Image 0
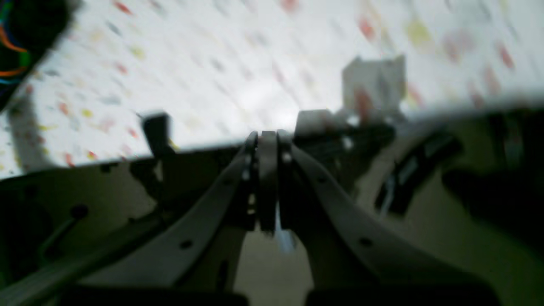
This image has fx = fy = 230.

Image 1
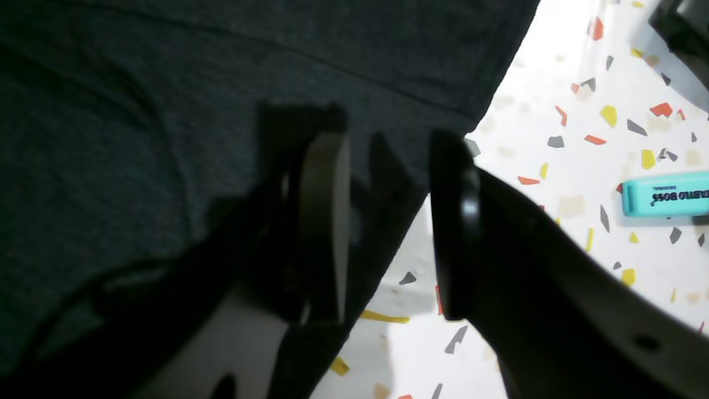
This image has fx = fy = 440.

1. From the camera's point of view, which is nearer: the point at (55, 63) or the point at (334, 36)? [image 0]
The point at (334, 36), it seems.
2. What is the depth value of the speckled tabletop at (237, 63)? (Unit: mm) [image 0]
It's roughly 190 mm from the lens.
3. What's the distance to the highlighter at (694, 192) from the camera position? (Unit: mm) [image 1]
The camera is 235 mm from the highlighter at (694, 192).
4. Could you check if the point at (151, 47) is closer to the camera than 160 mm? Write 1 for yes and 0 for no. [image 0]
0
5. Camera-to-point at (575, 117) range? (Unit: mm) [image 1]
It's 233 mm away.
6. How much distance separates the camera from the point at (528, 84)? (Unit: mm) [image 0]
Depth: 157 mm.
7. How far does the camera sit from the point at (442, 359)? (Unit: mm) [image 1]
It's roughly 218 mm from the lens.
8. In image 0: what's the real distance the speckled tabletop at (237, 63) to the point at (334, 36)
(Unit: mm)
It comes to 78 mm.
